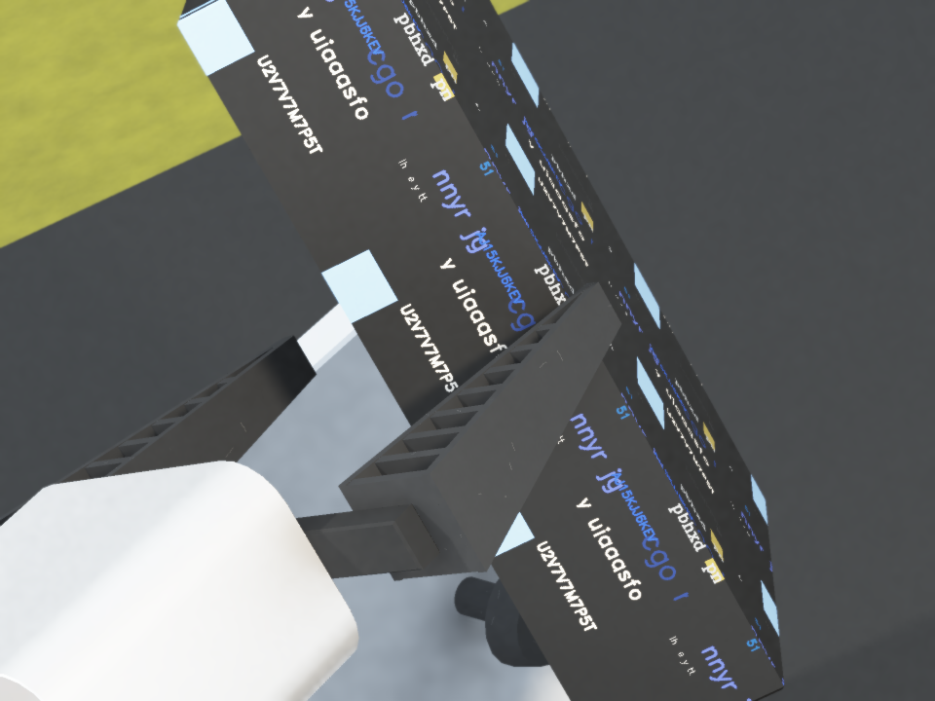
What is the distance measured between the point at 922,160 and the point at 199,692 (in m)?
0.62

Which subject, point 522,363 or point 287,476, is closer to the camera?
point 522,363

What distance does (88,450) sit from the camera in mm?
1245

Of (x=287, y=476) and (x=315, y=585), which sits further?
(x=287, y=476)

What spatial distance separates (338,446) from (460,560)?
256mm

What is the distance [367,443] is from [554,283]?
0.22m

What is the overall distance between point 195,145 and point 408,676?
7.968 ft

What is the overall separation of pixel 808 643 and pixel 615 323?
0.35 metres

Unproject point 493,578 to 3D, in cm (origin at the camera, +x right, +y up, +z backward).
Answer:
(0.7, -5.8, -96.6)

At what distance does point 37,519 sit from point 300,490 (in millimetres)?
213

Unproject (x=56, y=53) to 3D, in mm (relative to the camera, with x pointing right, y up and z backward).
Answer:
(-388, 281, -3593)

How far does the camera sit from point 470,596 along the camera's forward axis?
0.95 m

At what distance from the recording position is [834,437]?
112.3 centimetres

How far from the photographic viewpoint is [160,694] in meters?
0.65

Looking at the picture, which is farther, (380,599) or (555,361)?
(380,599)

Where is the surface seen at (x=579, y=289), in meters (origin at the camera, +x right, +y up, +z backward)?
(0.021, 0.011, -0.717)

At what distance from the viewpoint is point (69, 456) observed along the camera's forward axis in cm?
124.6

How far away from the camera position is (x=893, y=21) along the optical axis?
131.6 cm

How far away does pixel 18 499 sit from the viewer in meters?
1.23

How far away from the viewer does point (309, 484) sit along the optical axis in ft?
2.99

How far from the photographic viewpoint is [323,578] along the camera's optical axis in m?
0.68
